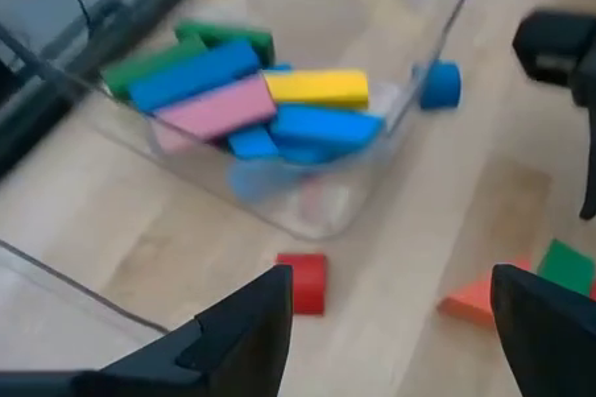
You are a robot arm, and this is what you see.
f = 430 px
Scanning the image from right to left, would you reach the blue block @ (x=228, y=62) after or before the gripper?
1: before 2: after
2
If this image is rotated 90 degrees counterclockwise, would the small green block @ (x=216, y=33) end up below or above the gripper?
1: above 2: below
2
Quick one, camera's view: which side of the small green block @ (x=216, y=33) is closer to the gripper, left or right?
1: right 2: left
1
